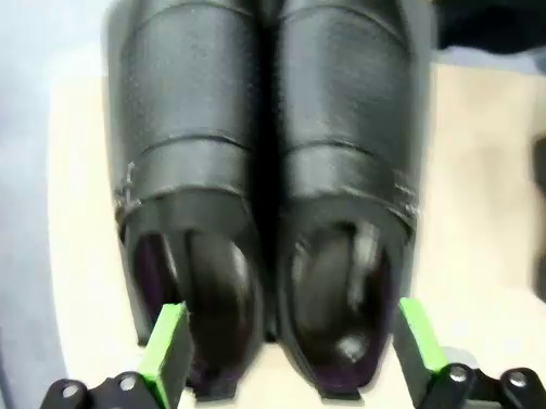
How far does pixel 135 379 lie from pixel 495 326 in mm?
370

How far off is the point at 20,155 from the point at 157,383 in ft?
4.73

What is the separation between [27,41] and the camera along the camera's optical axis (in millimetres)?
1217

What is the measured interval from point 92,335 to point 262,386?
0.563 ft

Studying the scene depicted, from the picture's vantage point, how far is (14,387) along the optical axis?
1229mm

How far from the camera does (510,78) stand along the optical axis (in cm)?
34.4

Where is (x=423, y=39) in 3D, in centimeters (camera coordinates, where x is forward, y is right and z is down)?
(22.4, 9.5, -10.6)

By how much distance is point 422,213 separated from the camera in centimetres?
34.4

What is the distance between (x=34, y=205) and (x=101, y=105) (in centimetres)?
111.7

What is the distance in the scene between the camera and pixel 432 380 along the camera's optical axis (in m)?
0.10

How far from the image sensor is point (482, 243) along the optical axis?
0.35 meters

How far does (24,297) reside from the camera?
122.9cm

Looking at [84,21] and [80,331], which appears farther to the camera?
[84,21]

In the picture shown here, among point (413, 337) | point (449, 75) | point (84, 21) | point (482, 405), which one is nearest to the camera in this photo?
point (482, 405)

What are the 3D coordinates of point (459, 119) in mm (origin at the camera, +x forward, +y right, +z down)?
(343, 178, -82)

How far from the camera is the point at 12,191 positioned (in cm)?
122.3

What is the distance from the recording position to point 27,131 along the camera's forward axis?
1221 mm

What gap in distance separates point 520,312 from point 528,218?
101mm

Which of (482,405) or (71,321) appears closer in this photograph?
(482,405)

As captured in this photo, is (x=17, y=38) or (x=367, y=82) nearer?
(x=367, y=82)

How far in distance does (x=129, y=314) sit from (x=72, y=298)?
0.06 meters

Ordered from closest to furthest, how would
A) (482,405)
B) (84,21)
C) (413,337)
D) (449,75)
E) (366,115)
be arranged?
(482,405), (413,337), (366,115), (449,75), (84,21)

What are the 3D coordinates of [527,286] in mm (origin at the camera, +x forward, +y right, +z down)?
(347, 266, 87)
